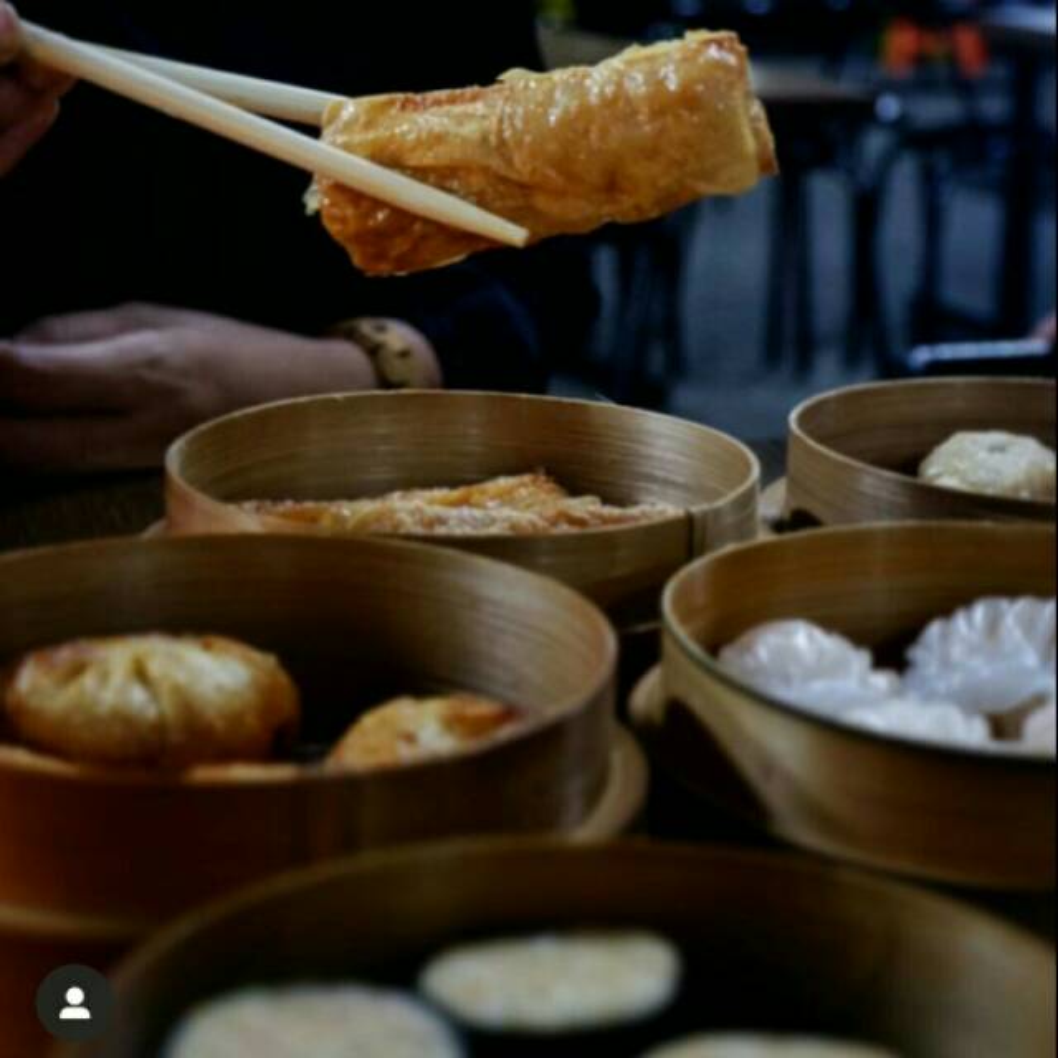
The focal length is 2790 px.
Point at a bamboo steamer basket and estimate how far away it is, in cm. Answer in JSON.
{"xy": [470, 457], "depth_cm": 75.0}
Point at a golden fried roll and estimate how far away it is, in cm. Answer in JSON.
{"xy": [554, 149], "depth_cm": 68.0}
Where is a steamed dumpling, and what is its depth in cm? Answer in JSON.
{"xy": [556, 982], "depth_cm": 48.5}
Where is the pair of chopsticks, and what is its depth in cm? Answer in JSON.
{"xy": [255, 131], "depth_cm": 65.5}
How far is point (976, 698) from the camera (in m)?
0.61
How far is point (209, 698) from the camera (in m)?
0.55
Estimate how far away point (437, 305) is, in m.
1.03
